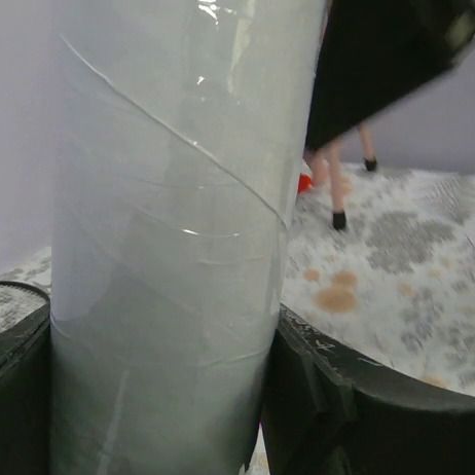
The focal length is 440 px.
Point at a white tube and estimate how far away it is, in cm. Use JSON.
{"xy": [190, 69], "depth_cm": 7.8}
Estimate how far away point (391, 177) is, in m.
0.723
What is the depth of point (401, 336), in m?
0.433
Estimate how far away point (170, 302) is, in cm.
8.8
